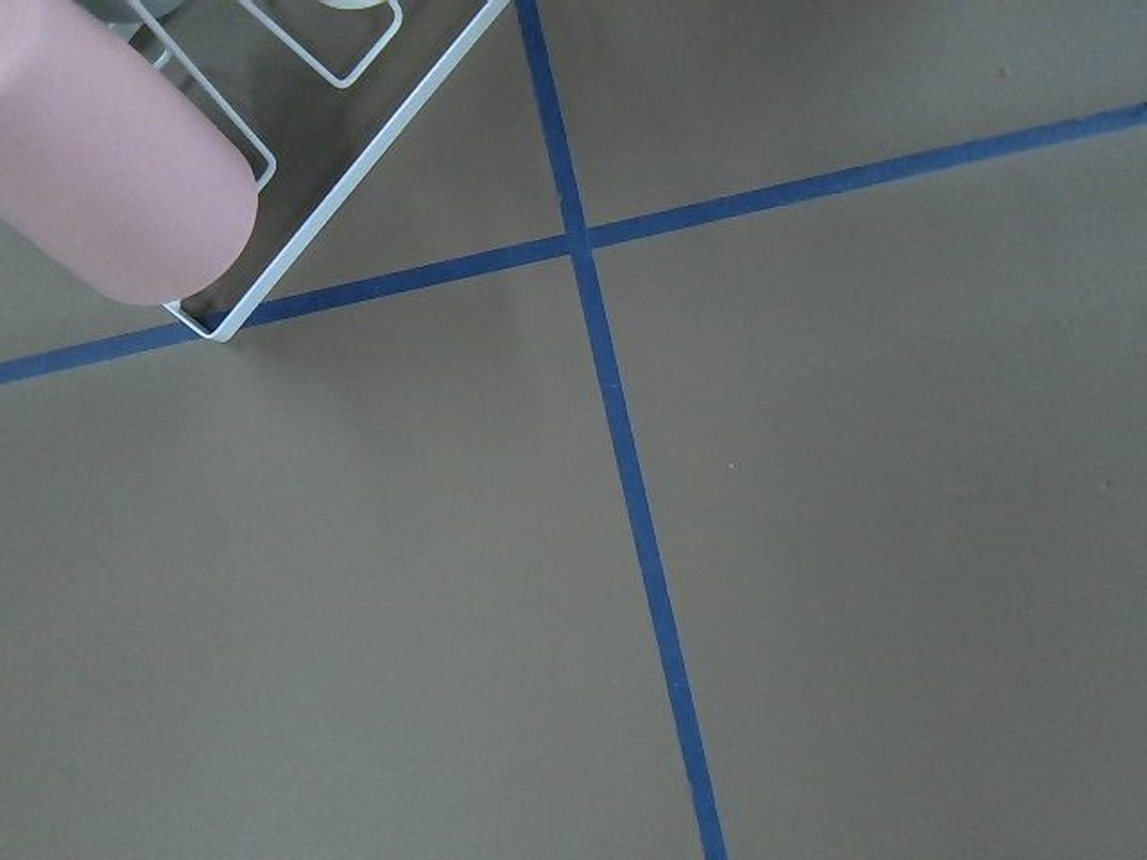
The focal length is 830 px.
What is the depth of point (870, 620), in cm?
37.4
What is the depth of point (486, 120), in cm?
38.3
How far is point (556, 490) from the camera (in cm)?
37.9
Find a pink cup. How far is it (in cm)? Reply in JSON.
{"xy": [120, 180], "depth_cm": 26.9}
